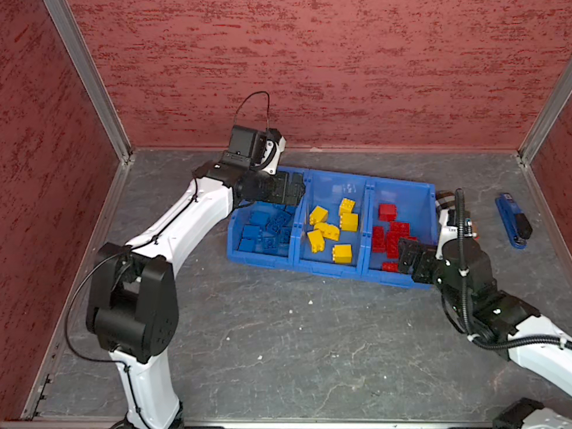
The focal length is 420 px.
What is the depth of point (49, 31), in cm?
92.8
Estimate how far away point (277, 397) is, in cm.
82.1
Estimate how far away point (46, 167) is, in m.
0.915
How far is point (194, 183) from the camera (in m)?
0.636
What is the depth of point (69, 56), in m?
1.001
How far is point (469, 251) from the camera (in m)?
0.634
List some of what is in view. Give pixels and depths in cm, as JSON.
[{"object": "yellow lego brick", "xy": [342, 253], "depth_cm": 98.9}, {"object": "yellow lego brick near bins", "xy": [346, 213], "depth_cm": 106.7}, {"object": "yellow lego brick", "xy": [328, 231], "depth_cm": 104.0}, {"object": "yellow lego brick centre pile", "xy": [348, 221], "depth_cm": 104.9}]
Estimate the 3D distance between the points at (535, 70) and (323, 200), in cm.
62.4
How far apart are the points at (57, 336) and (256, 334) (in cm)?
45.5
